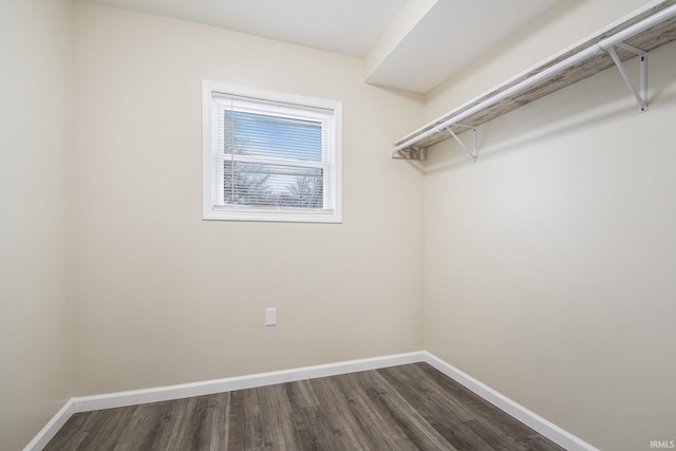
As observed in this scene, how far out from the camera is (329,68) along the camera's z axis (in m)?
2.29

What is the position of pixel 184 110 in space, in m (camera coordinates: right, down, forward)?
(-1.04, -0.78, 1.96)

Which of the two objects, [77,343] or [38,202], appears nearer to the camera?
[38,202]

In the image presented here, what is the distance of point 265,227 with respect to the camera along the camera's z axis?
2.12m

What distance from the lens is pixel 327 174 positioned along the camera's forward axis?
2344mm

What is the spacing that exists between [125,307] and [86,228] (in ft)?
1.78

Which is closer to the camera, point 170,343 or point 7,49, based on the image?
point 7,49

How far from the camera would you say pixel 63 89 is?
1685 mm

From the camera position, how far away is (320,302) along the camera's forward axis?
223cm

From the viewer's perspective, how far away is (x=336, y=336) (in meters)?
2.26

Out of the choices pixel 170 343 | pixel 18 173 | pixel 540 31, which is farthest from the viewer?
pixel 170 343

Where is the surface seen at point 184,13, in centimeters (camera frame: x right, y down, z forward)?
(-100, -139, 190)

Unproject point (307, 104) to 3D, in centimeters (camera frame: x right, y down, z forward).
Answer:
(-23, -93, 223)

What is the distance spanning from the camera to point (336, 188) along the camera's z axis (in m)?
2.30

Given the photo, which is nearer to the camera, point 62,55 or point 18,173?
point 18,173

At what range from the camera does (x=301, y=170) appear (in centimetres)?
228

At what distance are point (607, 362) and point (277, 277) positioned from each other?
6.12ft

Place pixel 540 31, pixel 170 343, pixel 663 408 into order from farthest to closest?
pixel 170 343 → pixel 540 31 → pixel 663 408

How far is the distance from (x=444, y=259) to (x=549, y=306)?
2.76ft

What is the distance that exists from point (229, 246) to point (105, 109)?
3.74 feet

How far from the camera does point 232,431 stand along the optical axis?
62.6 inches

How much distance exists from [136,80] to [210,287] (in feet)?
4.68

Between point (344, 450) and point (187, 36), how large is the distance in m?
2.68
